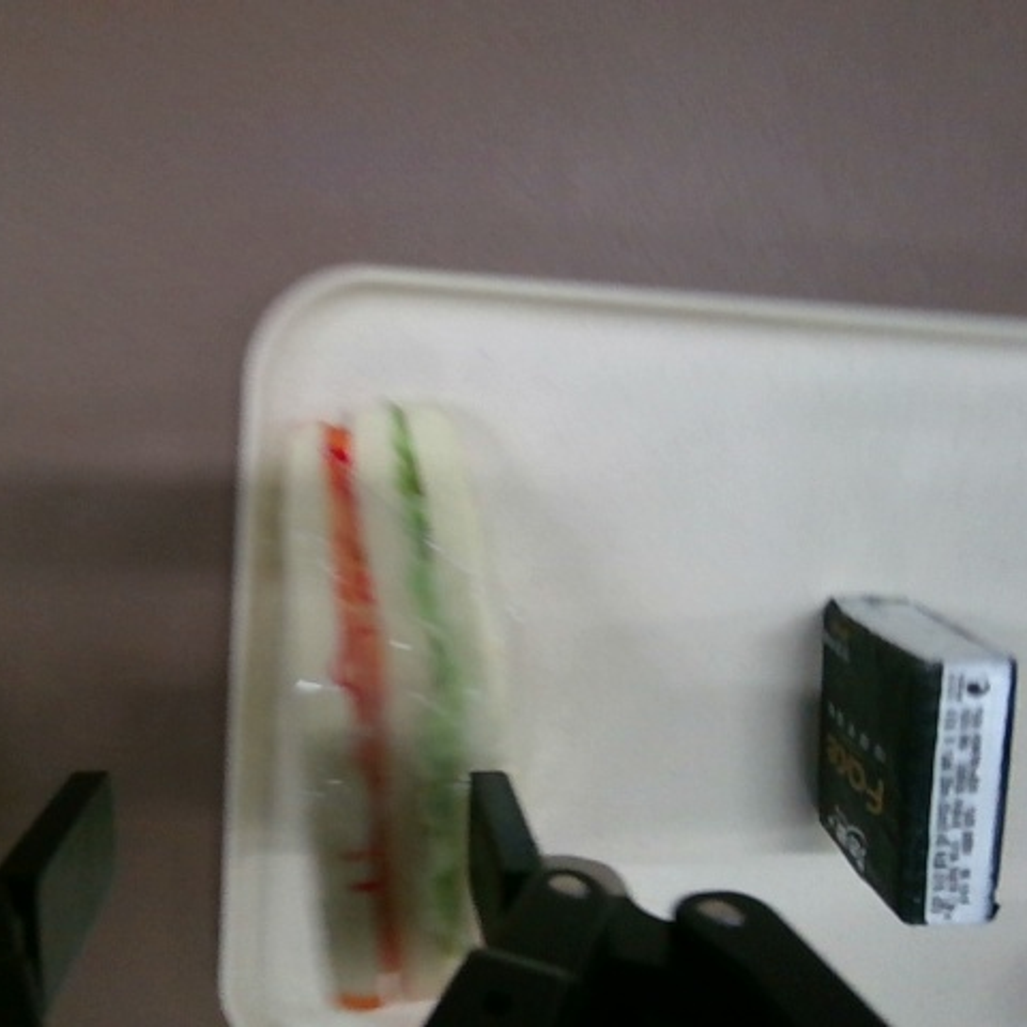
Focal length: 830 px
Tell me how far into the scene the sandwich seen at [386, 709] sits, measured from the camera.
The sandwich seen at [386, 709] sits about 18.7 centimetres away.
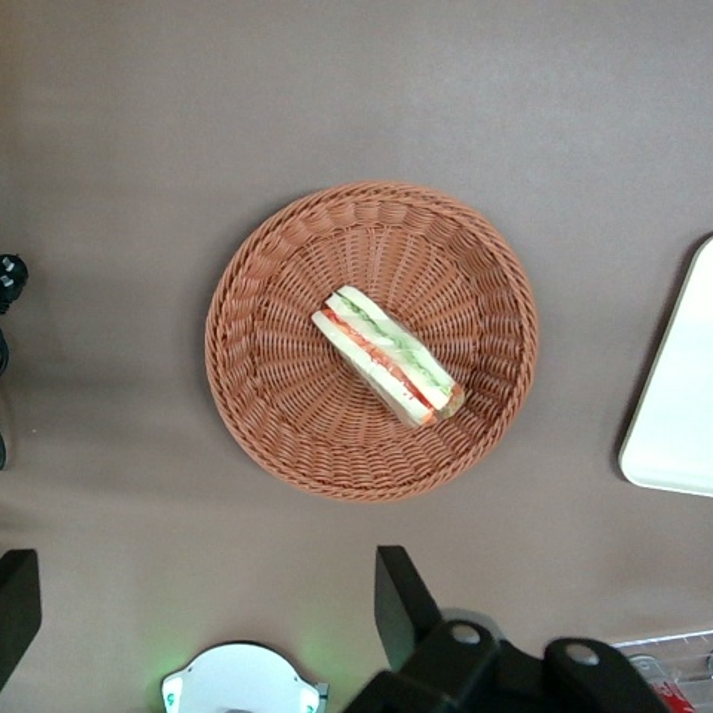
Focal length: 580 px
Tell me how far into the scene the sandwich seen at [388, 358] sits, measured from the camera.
The sandwich seen at [388, 358] sits about 47.4 centimetres away.
